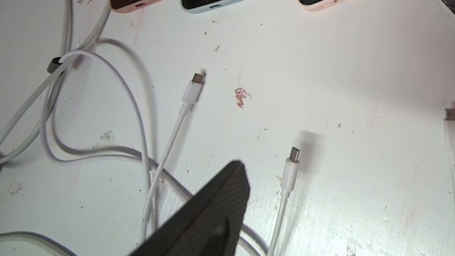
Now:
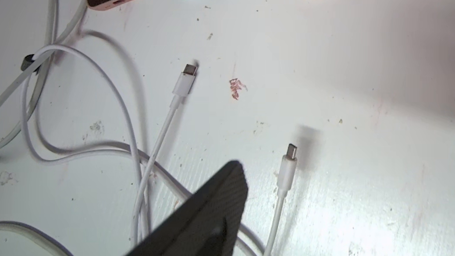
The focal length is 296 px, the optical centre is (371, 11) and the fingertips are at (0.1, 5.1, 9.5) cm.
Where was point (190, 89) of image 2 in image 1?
[198, 97]
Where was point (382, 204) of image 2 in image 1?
[378, 202]
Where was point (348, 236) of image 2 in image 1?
[346, 234]
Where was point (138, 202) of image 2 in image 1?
[146, 208]
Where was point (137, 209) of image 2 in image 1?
[146, 215]
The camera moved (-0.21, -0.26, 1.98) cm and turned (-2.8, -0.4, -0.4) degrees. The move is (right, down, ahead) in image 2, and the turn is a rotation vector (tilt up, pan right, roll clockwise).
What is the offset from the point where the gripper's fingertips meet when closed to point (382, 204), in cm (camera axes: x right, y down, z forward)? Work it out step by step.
Same point in image 1: (378, 202)
Lens distortion: small
With the camera's turn undone = (378, 202) rotated by (2.8, 0.4, 0.4) degrees = (379, 182)
Shift in y = 182 - 204 = -22 px
Pixels from centre = 182 - 11 = 171 px
Depth = (focal length * move down - pixels from centre * move ahead) / shift = (296 * (-0.26) - 171 * 1.98) / (-22) = (-76.96 - 338.58) / (-22) = -415.54 / (-22) = 18.9 cm
Right of the camera ~ 0.7 cm
Down from the camera ~ 11.5 cm
From the fingertips = (right, down, depth) - fingertips = (0.7, 11.5, 18.9) - (0.1, 5.1, 9.5) = (0.6, 6.4, 9.4) cm
Between the fingers? no
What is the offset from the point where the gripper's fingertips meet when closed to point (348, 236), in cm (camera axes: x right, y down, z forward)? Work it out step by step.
Same point in image 1: (346, 234)
Lens distortion: small
With the camera's turn undone = (346, 234) rotated by (2.8, 0.4, 0.4) degrees = (347, 212)
Shift in y = 212 - 236 = -24 px
Pixels from centre = 212 - 11 = 201 px
Depth = (focal length * move down - pixels from centre * move ahead) / shift = (296 * (-0.26) - 201 * 1.98) / (-24) = (-76.96 - 397.98) / (-24) = -474.94 / (-24) = 19.8 cm
Right of the camera ~ -1.6 cm
Down from the camera ~ 14.1 cm
From the fingertips = (right, down, depth) - fingertips = (-1.6, 14.1, 19.8) - (0.1, 5.1, 9.5) = (-1.7, 9.0, 10.3) cm
Between the fingers? no
